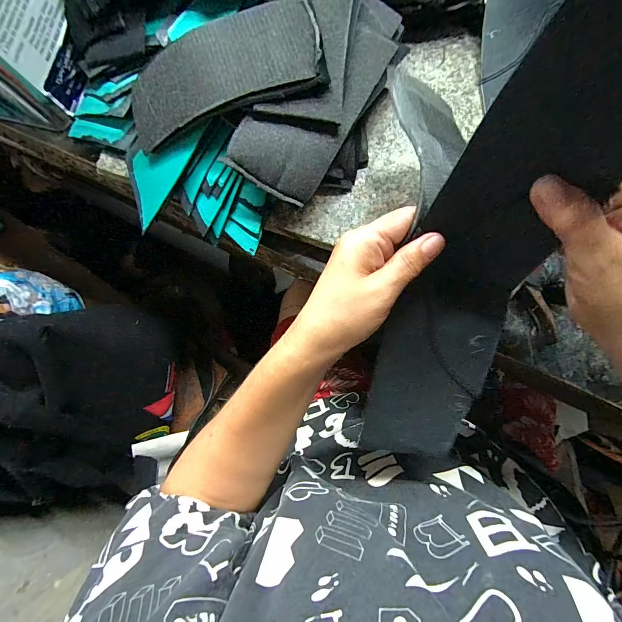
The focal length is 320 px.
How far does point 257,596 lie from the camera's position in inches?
6.80

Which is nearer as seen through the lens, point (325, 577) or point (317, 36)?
point (325, 577)

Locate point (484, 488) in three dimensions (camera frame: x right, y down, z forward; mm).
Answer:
(155, 158, 269)

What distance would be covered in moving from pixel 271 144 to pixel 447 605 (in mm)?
350

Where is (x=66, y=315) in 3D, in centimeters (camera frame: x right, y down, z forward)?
(-30.5, 0.6, 40.8)

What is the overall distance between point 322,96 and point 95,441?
50.9 centimetres

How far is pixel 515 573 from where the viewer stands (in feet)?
0.596

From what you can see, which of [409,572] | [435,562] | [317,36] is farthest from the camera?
[317,36]

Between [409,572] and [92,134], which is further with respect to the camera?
[92,134]

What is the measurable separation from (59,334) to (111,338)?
0.059 metres

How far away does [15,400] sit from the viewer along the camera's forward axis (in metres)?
0.365

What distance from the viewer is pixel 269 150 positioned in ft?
0.898

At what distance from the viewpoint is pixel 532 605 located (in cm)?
16.5

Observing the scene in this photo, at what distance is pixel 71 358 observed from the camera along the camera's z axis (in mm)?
410

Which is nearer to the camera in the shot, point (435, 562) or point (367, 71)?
point (435, 562)

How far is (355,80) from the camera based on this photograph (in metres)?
0.283

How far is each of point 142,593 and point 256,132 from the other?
1.087ft

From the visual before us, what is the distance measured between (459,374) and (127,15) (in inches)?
17.09

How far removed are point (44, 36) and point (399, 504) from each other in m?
0.546

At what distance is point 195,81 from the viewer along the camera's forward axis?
10.92 inches

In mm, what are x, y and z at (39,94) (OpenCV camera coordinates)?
(-270, -216, 334)

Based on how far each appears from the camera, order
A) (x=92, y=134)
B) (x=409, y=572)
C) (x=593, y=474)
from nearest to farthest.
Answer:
1. (x=409, y=572)
2. (x=92, y=134)
3. (x=593, y=474)

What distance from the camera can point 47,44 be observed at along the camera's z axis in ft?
1.073
